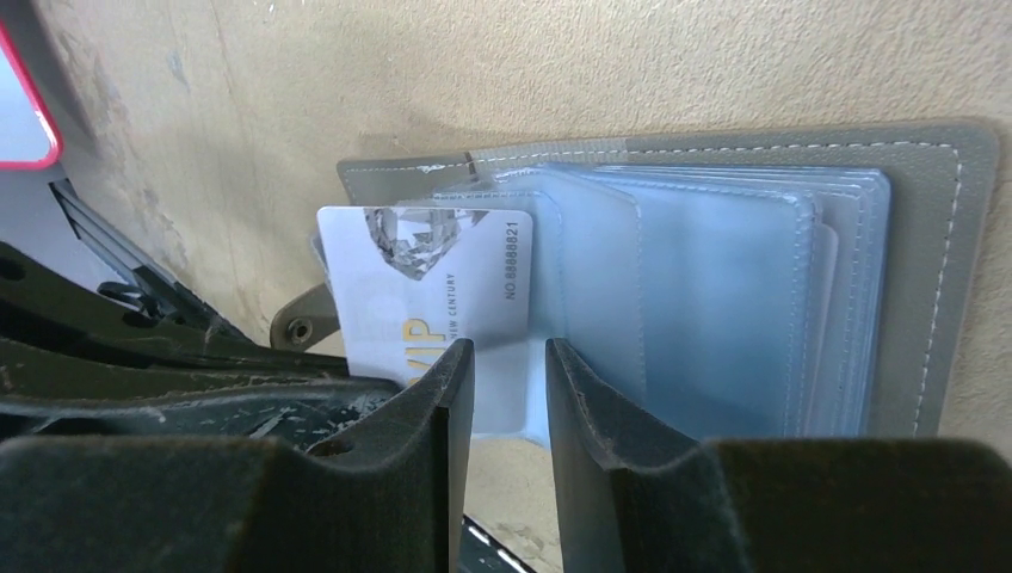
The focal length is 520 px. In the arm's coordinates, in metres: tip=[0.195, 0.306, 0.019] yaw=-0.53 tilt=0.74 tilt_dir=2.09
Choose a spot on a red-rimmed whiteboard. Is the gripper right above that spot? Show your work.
Red-rimmed whiteboard: at (30, 136)
Going straight down, the gripper lands at: (510, 348)
Offset right in the picture ≈ -0.405 m
Offset up in the picture ≈ -0.002 m
Picture right, in the arm's axes = (cos(yaw), sin(yaw)) = (cos(-0.53), sin(-0.53)) = (0.863, -0.506)
Picture up, in the arm's axes = (-sin(yaw), cos(yaw)) = (0.506, 0.863)
Move = offset right × picture right + offset up × picture up = -0.405 × (0.863, -0.506) + (-0.002) × (0.506, 0.863) = (-0.351, 0.203) m
New position = tip + move = (0.195, 0.306) + (-0.351, 0.203) = (-0.156, 0.509) m
Length of the move = √((-0.351)² + 0.203²) = 0.405 m
Lined up (within 0.02 m)? 0.405 ≥ 0.02, so no
